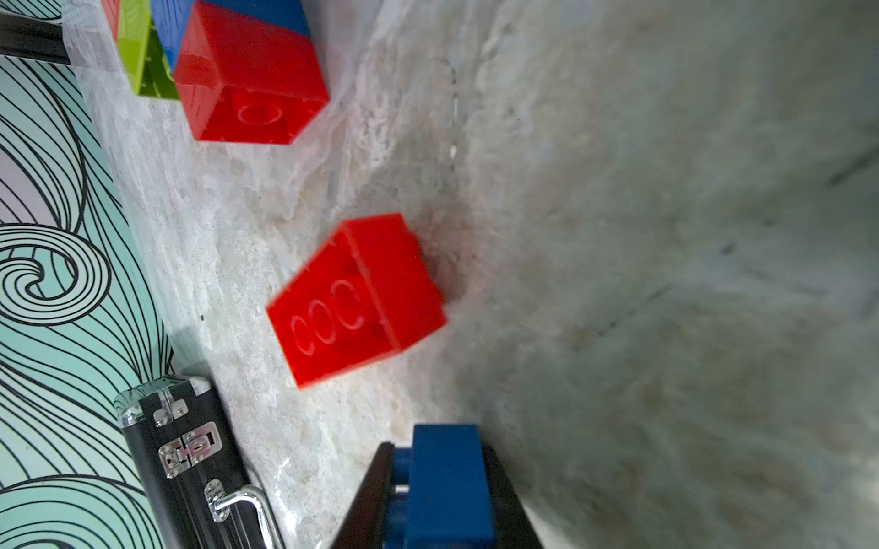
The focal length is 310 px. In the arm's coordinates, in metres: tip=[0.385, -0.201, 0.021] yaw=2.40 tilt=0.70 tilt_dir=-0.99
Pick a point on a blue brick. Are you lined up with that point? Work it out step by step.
Blue brick: pixel (447, 490)
Spot straight below the gripper: (454, 432)
Error right in the picture ≈ 0.015 m, ignoring height (the point only appears left of the landing spot because of the viewpoint)
Error up in the picture ≈ 0.011 m, ignoring height (the point only appears below the landing spot because of the viewpoint)
Picture right, in the arm's axes = (cos(yaw), sin(yaw)) = (cos(2.40), sin(2.40)) = (-0.737, 0.675)
Picture up, in the arm's axes = (-sin(yaw), cos(yaw)) = (-0.675, -0.737)
Move = error right × picture right + error up × picture up = 0.015 × (-0.737, 0.675) + 0.011 × (-0.675, -0.737) = (-0.018, 0.002) m
Target = tip + move = (0.385, -0.201) + (-0.018, 0.002) = (0.367, -0.199) m
Length of the move = √((-0.018)² + 0.002²) = 0.018 m
Lined up (within 0.02 m)? 0.018 < 0.02, so yes
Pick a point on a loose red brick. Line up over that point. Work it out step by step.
Loose red brick: pixel (360, 294)
Spot straight below the gripper: (454, 432)
Error right in the picture ≈ -0.011 m
Error up in the picture ≈ 0.051 m
Picture right, in the arm's axes = (cos(yaw), sin(yaw)) = (cos(2.40), sin(2.40)) = (-0.737, 0.675)
Picture up, in the arm's axes = (-sin(yaw), cos(yaw)) = (-0.675, -0.737)
Move = error right × picture right + error up × picture up = -0.011 × (-0.737, 0.675) + 0.051 × (-0.675, -0.737) = (-0.026, -0.045) m
Target = tip + move = (0.385, -0.201) + (-0.026, -0.045) = (0.359, -0.246) m
Length of the move = √((-0.026)² + (-0.045)²) = 0.052 m
Lined up already (within 0.02 m)? 0.052 ≥ 0.02, so no
